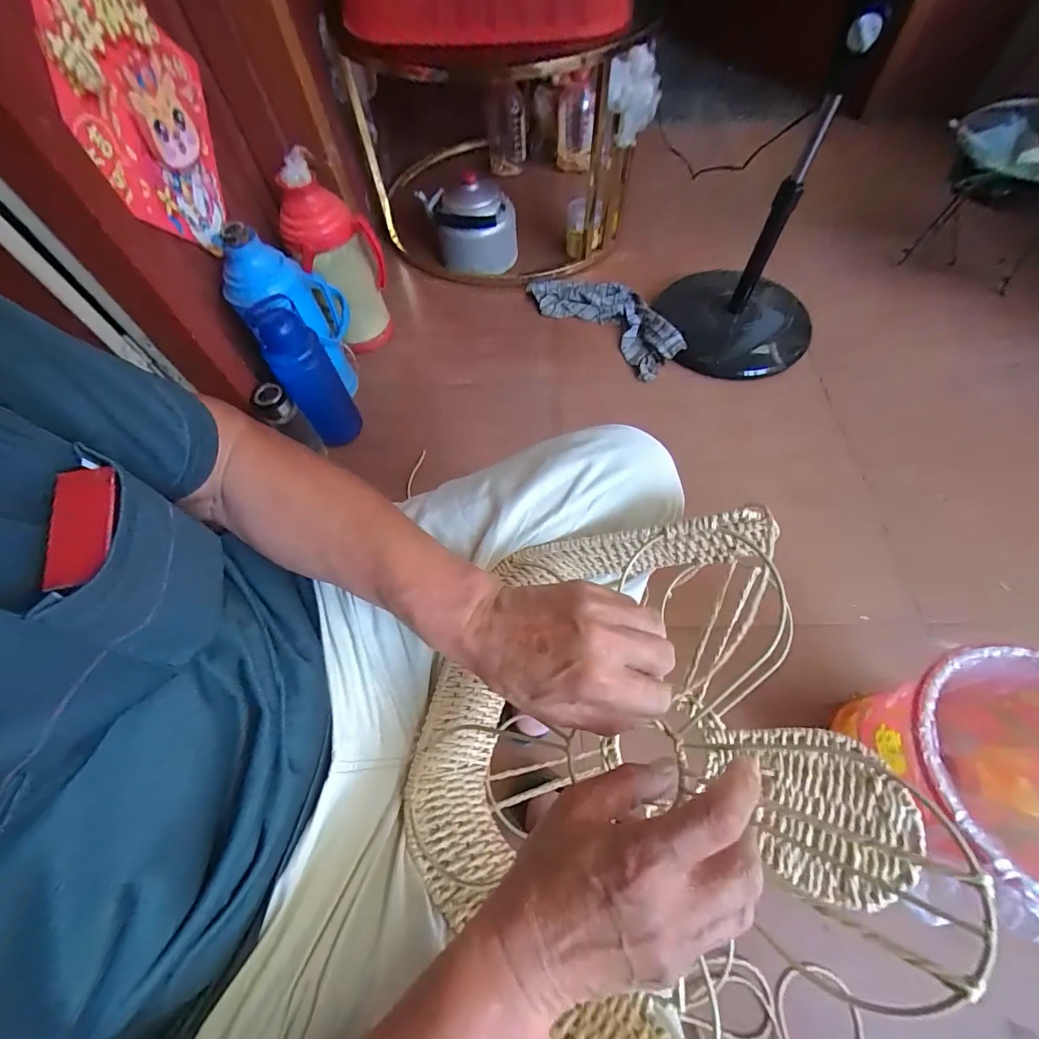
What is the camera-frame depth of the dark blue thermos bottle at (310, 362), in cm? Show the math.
Opposite edges: (264, 300), (346, 445)
True size parallel to the image plane ≈ 33.7 cm
Apparent size = √((346 − 264)² + (445 − 300)²) = 167 px
Focal length ≈ 460 px
Distance = focal length × true size ÷ apparent size = 460 × 33.7 ÷ 167 = 92.8 cm
